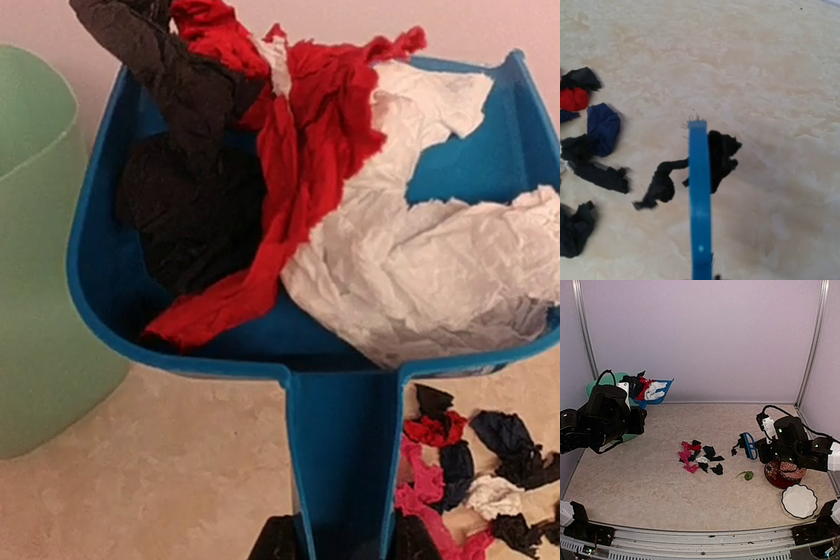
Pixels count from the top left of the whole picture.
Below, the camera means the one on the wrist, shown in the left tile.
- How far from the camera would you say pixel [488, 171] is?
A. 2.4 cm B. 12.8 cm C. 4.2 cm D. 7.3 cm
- B. 12.8 cm
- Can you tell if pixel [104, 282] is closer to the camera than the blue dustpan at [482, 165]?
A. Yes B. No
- A. Yes
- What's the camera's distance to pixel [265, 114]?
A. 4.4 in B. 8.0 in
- A. 4.4 in
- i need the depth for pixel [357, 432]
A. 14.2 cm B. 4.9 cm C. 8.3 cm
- C. 8.3 cm
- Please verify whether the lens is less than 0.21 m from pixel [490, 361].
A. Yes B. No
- A. Yes
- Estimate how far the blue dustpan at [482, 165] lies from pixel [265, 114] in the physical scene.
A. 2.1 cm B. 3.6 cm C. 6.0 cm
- C. 6.0 cm
